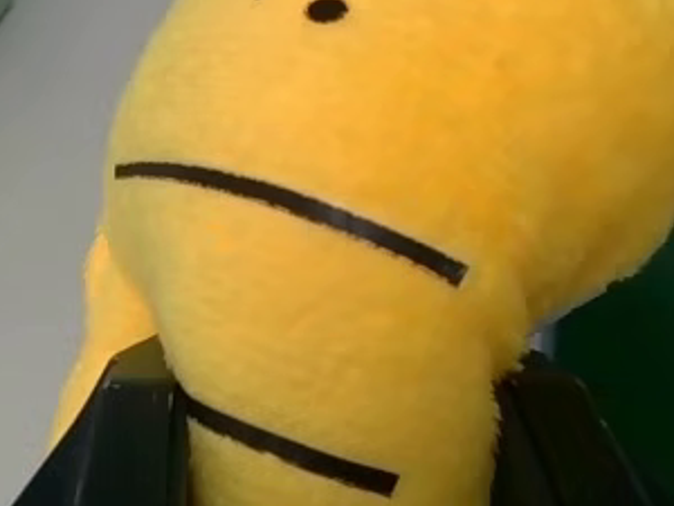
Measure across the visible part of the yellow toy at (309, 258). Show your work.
Physical size: about 4.1 cm
Edges: (109, 167), (518, 354)
Apparent size = sqrt((518 - 109)^2 + (354 - 167)^2) = 450 px
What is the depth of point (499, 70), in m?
0.073
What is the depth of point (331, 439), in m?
0.069
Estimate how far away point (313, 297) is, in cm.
6.9
